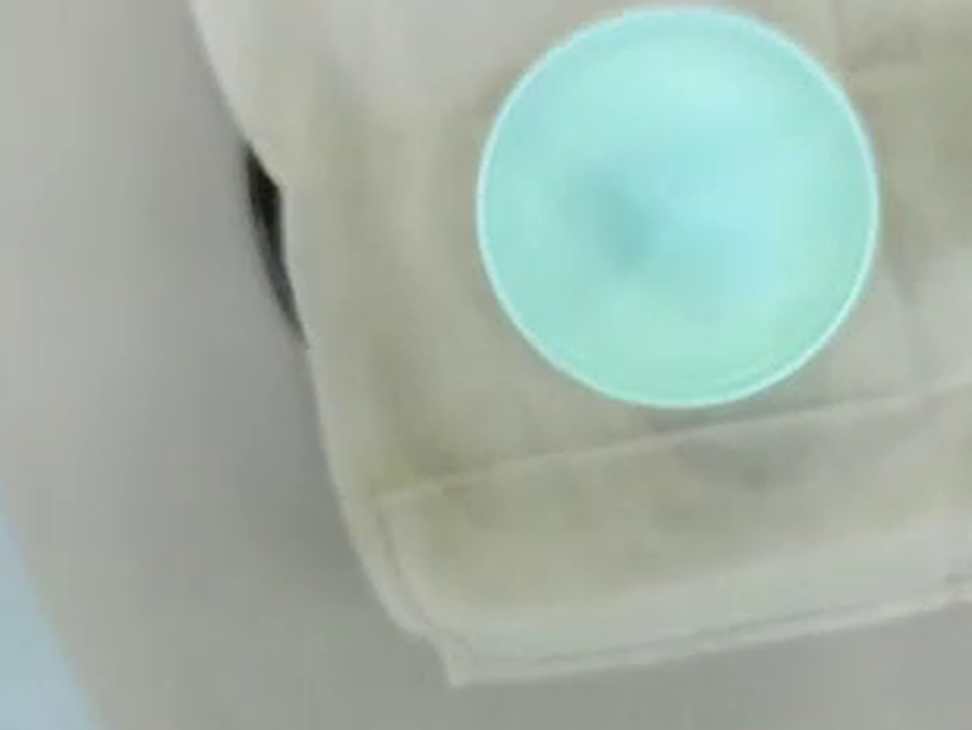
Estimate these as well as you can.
Input: Can the hand, opened 20 cm, get around the mint green bowl at column 674, row 184?
Output: yes
Input: Let me know the depth of the mint green bowl at column 674, row 184. [centimeters]
Output: 35 cm
